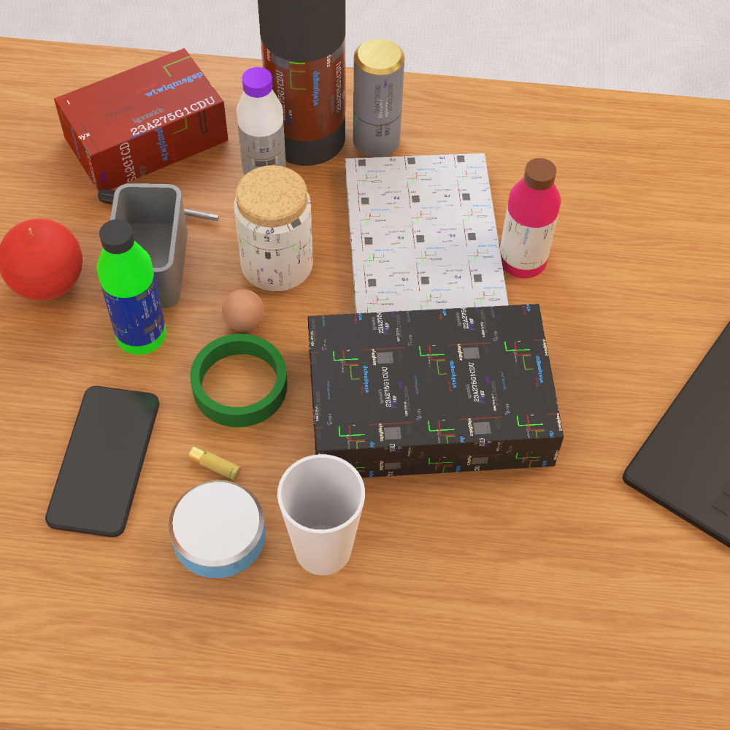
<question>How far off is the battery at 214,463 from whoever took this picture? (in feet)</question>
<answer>3.8 feet.</answer>
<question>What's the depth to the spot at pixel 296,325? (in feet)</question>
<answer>4.1 feet.</answer>
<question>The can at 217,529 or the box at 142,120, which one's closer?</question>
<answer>The can.</answer>
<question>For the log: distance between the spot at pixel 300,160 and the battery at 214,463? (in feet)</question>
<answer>1.3 feet.</answer>
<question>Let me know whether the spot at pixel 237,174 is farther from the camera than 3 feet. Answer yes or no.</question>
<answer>Yes.</answer>
